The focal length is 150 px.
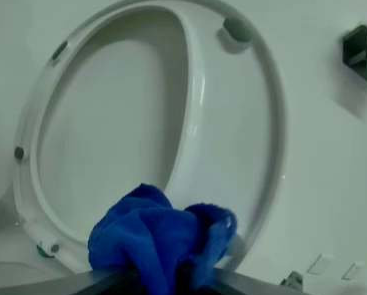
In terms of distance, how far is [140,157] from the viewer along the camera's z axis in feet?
0.52

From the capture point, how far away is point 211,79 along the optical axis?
0.15m

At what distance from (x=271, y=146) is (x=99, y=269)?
16.2cm

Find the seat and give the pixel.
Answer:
[232, 132]

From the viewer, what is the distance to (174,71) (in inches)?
6.70

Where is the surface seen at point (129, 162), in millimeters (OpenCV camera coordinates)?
(-59, 16, 158)

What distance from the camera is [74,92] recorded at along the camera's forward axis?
20.2 centimetres

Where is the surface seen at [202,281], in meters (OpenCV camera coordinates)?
(0.013, 0.067, 0.059)

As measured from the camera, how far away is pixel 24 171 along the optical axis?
18.8 cm

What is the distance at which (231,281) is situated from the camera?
0.189 ft

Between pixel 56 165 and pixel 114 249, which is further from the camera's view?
pixel 56 165

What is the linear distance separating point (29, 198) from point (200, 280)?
12.50 inches

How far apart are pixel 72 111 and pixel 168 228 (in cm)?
22.2

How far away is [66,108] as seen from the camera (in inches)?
7.93

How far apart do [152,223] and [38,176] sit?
9.89 inches

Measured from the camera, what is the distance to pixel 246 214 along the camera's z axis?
120 mm

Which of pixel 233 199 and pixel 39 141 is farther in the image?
pixel 39 141

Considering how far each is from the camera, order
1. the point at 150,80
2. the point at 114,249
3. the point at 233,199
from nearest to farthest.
the point at 114,249 → the point at 233,199 → the point at 150,80
